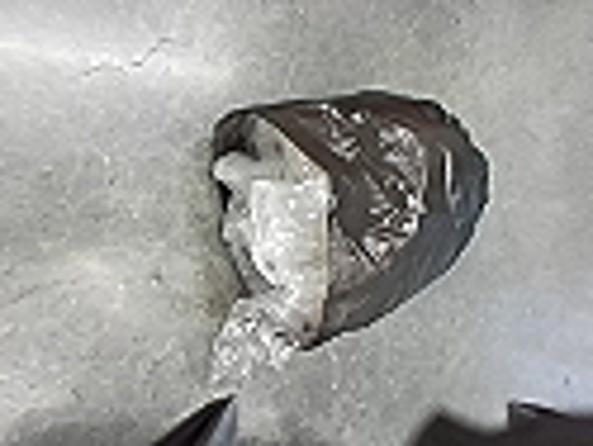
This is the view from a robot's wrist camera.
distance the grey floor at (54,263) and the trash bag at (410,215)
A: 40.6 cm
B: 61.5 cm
A
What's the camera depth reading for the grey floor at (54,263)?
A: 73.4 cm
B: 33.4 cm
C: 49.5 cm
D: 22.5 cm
C
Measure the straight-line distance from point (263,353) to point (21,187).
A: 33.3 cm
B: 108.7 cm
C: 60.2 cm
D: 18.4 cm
A
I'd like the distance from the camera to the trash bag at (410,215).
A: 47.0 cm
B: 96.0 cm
A
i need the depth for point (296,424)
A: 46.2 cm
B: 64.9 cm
B
